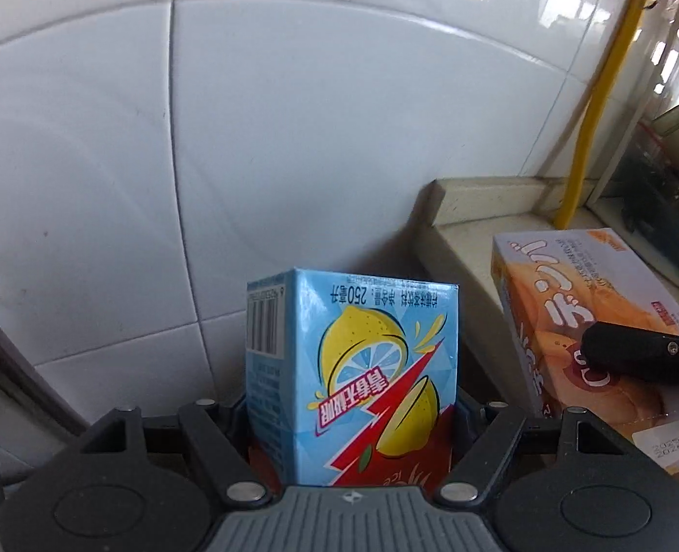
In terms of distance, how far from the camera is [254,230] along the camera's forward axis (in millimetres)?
246

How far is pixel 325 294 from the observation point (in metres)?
0.089

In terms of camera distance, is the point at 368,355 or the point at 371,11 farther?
the point at 371,11

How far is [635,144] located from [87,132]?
57.3cm

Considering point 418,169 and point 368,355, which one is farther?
point 418,169

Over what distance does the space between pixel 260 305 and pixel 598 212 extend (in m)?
0.511

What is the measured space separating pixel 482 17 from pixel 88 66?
9.13 inches

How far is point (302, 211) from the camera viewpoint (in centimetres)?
25.3

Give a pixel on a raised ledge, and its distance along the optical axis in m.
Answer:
(485,195), 0.309 m

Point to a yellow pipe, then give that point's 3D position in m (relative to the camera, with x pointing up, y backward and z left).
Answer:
[592,107], at (0.182, -0.282, -0.260)

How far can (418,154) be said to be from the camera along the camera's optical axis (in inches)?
10.20

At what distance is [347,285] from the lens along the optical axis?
0.092 metres

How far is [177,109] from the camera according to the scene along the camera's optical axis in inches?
6.26

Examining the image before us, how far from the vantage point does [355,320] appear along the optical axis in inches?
3.62

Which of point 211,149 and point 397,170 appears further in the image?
point 397,170

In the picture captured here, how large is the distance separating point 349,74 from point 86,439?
0.209 meters

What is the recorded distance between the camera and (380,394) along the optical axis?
9.4 centimetres

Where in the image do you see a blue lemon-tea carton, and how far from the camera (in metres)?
[348,376], 0.089 metres

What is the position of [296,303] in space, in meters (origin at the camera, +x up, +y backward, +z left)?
(-0.007, -0.085, 0.010)

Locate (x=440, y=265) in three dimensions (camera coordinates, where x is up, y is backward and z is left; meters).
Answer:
(0.009, -0.303, -0.086)
